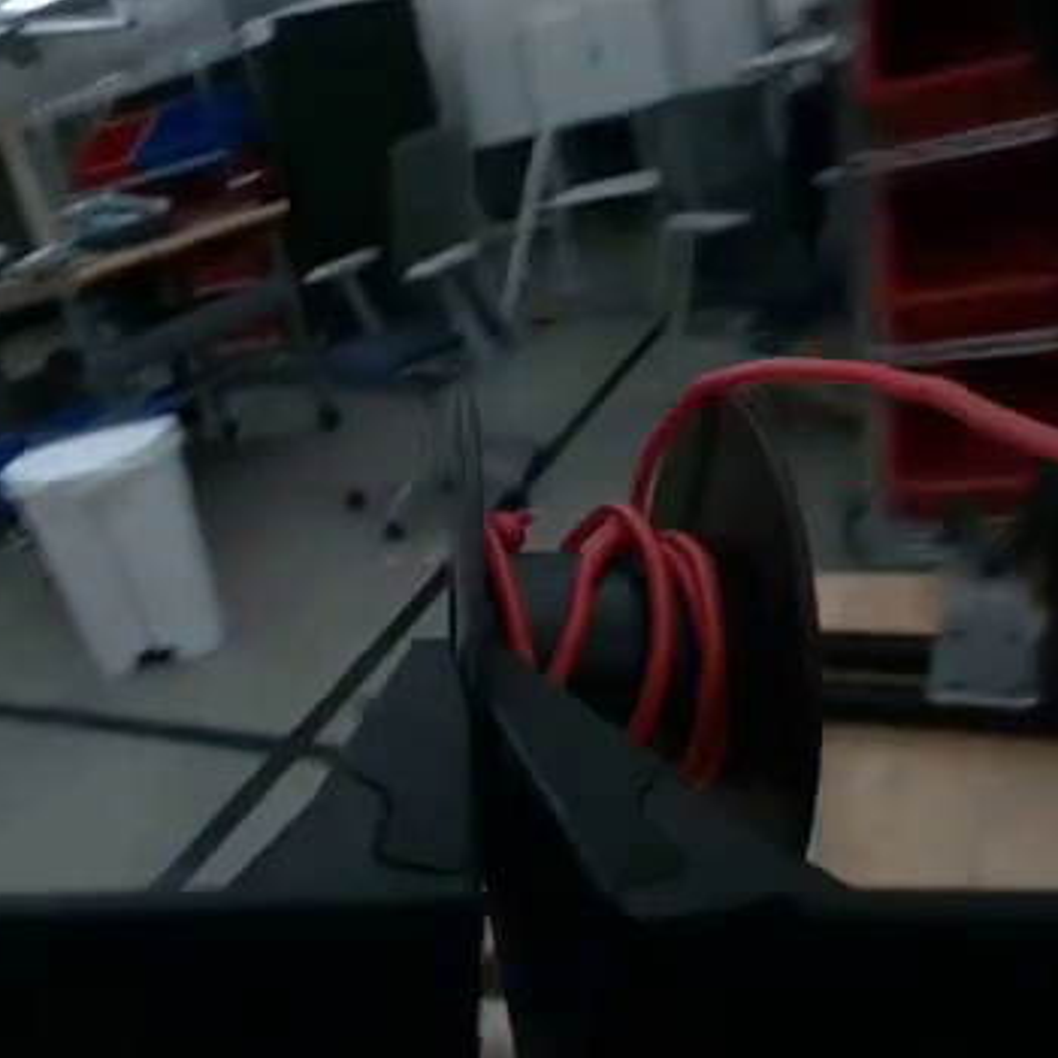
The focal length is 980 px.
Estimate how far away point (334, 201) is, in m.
3.709
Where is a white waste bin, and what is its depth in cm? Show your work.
Position in the image: (101, 488)
Edges: (85, 433), (140, 663)
Apparent size = √((140 − 85)² + (663 − 433)²) = 236 px
Physical size ≈ 63.4 cm
Depth = focal length × physical size / apparent size = 980 × 63.4 / 236 = 263.3 cm
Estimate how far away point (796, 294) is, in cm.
279.3
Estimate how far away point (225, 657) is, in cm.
261.2
